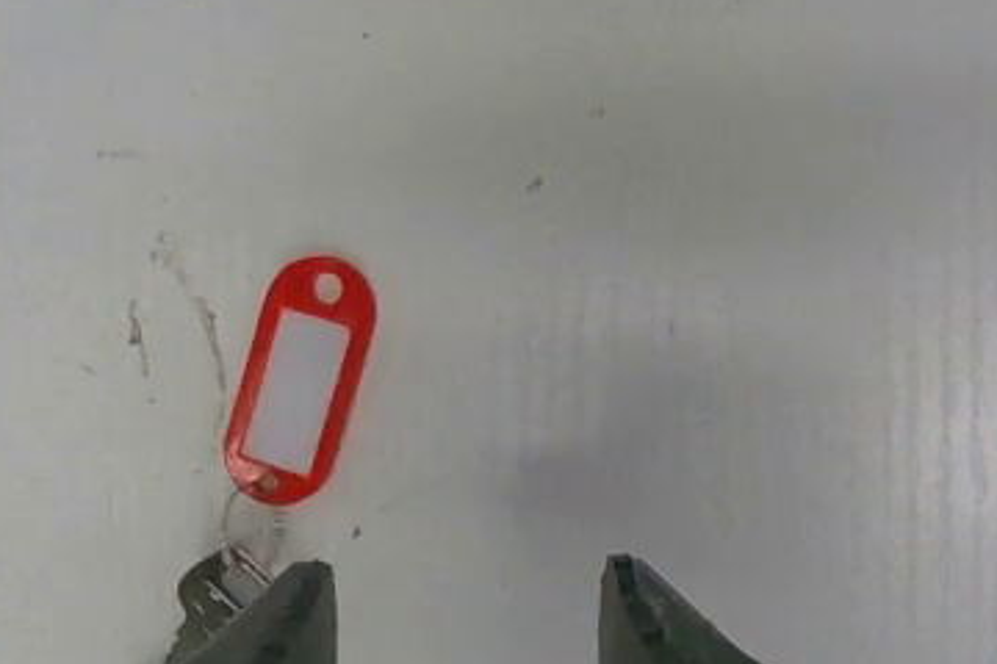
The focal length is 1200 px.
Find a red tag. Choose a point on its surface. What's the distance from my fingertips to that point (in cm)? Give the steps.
Where the fingertips would meet: at (465, 582), depth ≈ 14.9 cm
Red tag: at (314, 330), depth ≈ 23.0 cm
Forward = object depth - fingertip depth = 23.0 - 14.9 = 8.1 cm
Right of the fingertips ≈ -3.0 cm
Down from the fingertips ≈ -3.9 cm
Total distance = √(forward² + right² + down²) = √(8.1² + (-3.0)² + (-3.9)²) = 9.5 cm
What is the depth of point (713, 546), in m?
0.214
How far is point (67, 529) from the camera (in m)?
0.248
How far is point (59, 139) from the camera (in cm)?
24.1
